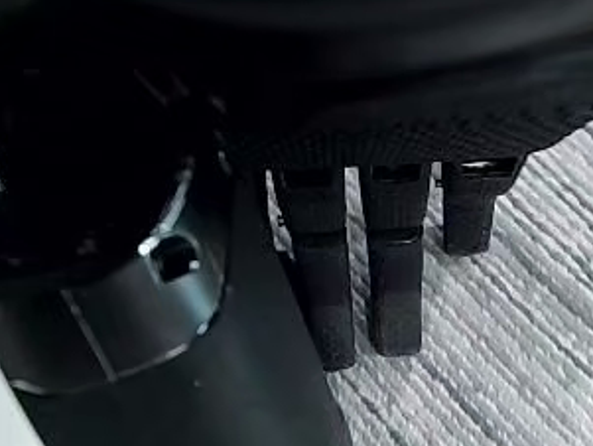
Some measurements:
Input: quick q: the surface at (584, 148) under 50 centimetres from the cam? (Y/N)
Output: Y
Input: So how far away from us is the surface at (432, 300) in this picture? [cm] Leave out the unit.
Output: 18.9
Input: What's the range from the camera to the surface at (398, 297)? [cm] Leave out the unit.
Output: 16.4
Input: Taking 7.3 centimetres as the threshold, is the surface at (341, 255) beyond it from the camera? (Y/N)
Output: Y
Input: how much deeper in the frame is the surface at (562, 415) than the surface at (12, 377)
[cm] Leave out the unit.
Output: 11.2
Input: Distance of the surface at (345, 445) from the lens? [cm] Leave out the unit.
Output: 8.3
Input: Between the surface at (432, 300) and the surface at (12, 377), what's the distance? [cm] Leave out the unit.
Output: 14.9
